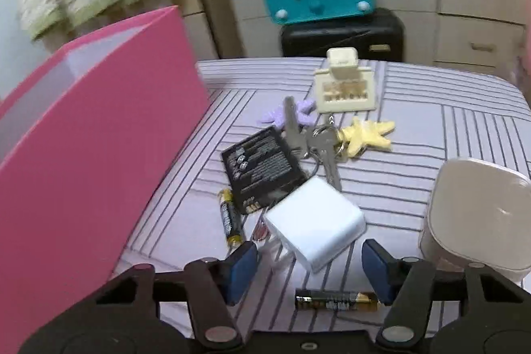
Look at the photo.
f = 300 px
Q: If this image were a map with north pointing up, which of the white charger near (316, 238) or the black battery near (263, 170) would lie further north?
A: the black battery
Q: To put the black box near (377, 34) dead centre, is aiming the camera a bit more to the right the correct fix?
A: yes
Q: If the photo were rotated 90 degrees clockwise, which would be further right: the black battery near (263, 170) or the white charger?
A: the black battery
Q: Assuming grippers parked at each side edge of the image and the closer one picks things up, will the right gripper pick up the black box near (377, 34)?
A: yes
